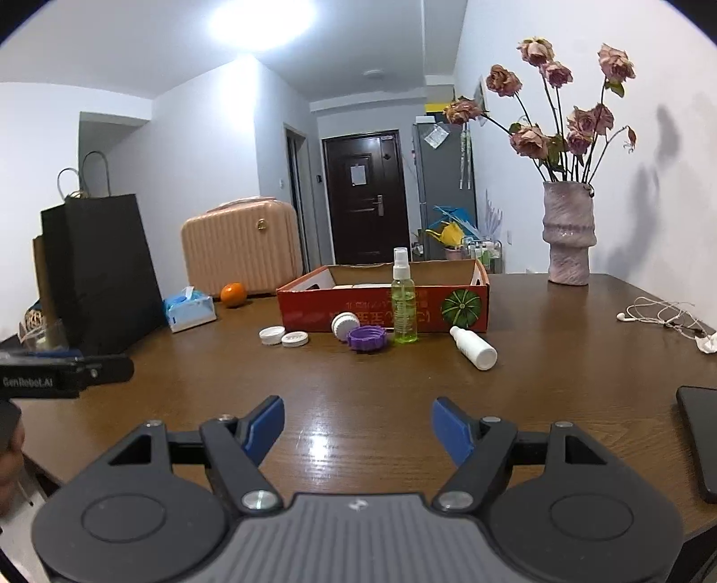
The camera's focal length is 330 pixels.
distance from the tilted white cap at (344, 324) to the black paper bag at (101, 274) - 497 millimetres
lens-to-red cardboard box at (381, 305) distance - 491 millimetres
estimated width of the purple lid at (368, 337) - 57 millimetres
